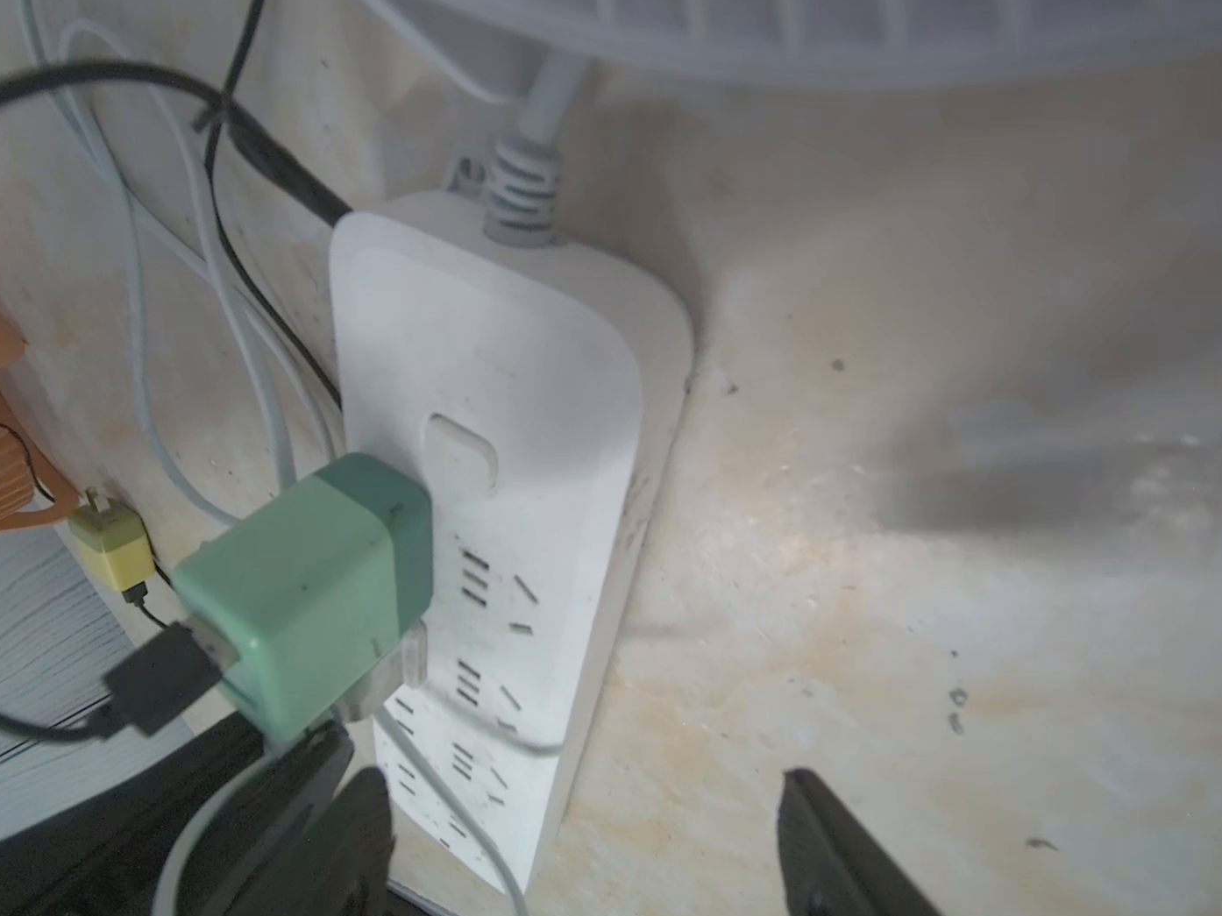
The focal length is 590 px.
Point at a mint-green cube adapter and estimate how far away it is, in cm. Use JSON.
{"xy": [313, 579], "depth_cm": 11.2}
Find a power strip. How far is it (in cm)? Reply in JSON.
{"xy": [512, 357], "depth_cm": 10.1}
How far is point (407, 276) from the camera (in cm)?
10.6
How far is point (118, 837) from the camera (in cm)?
11.3
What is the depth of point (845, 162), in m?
0.09
